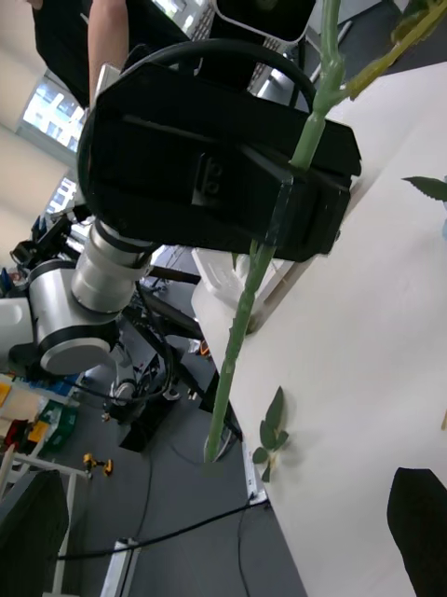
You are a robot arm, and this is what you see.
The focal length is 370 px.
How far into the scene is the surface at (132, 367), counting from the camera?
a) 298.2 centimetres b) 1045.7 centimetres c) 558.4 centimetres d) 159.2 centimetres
a) 298.2 centimetres
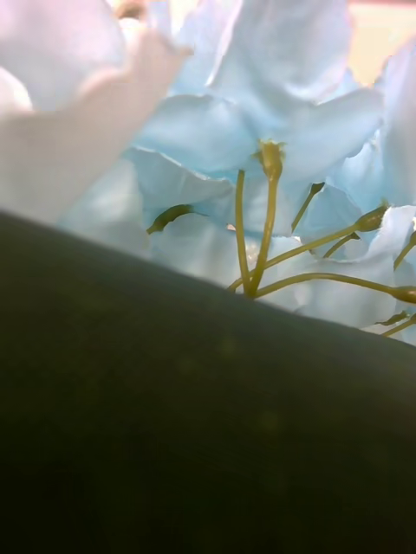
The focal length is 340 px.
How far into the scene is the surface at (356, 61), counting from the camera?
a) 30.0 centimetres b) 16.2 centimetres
a) 30.0 centimetres
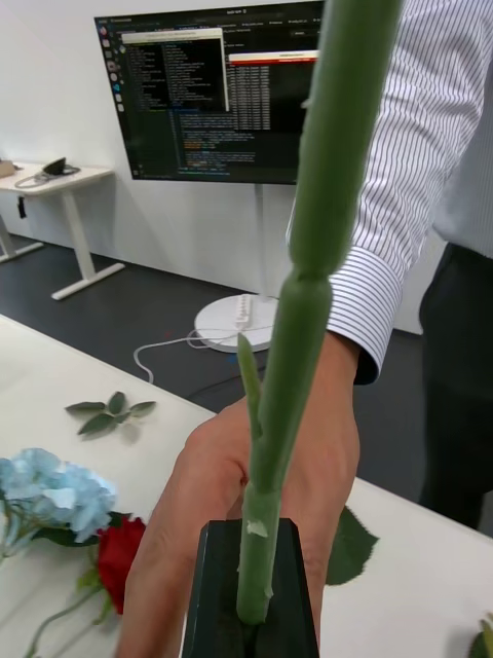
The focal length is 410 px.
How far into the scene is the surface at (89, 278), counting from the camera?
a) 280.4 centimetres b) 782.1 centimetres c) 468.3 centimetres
a) 280.4 centimetres
